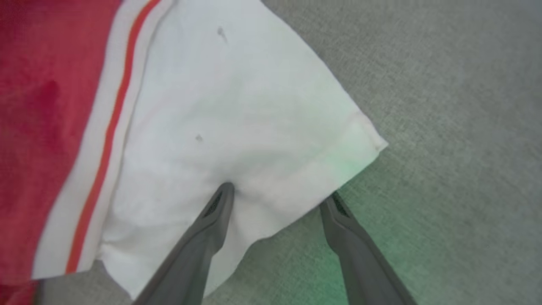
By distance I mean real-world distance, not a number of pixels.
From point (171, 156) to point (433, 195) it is 4.8 in.
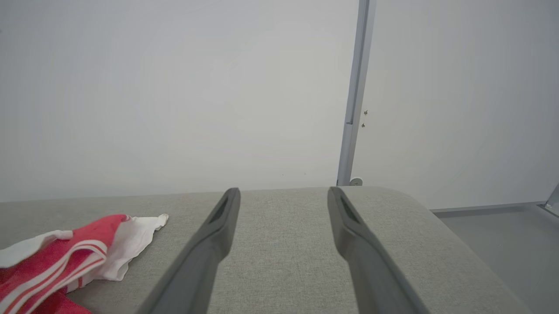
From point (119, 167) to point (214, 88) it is 13.3 in.
